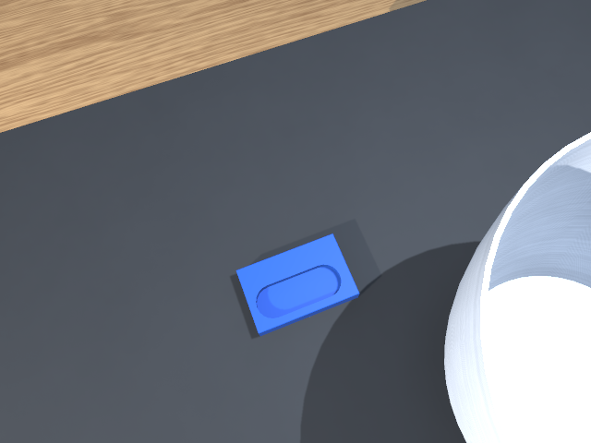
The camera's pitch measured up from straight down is 21°.
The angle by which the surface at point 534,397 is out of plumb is 90°.
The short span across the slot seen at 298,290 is 0.029 m.
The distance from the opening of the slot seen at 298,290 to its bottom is 0.007 m.
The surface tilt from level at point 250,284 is 0°.
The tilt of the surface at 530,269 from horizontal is 72°.
